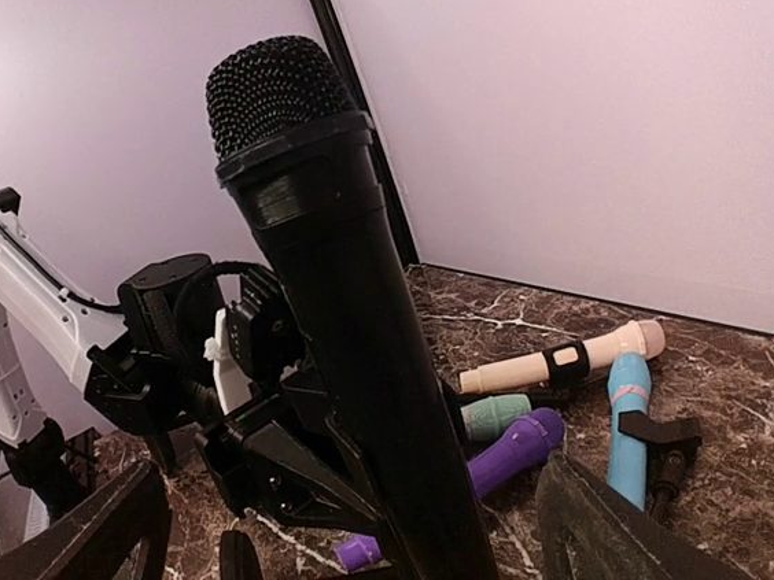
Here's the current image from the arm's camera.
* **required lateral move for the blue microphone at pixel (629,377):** Right
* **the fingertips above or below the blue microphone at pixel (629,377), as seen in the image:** Below
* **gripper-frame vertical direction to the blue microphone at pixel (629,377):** Down
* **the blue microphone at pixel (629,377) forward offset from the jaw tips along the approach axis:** 9.2 in
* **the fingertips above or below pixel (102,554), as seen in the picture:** Above
